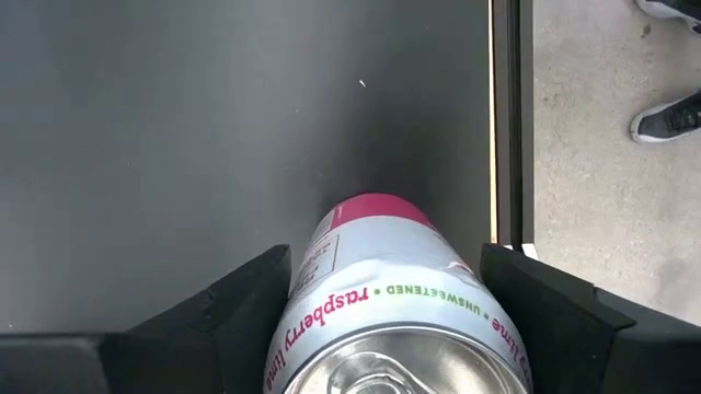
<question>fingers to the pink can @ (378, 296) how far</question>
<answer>0.040 m</answer>
